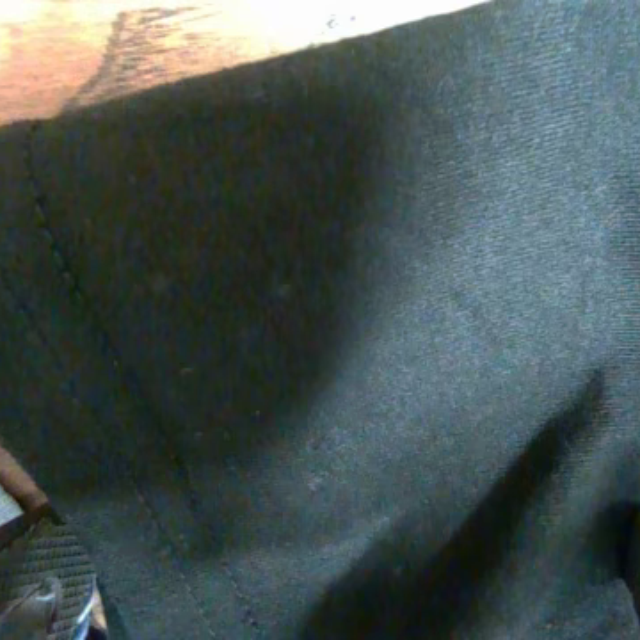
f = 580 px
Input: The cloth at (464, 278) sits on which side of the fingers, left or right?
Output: I'd say right.
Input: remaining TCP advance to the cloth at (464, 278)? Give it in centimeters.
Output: The cloth at (464, 278) is 0.7 centimeters ahead.
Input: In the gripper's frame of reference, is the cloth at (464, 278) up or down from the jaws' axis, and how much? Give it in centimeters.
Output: Move 4.1 centimeters up.
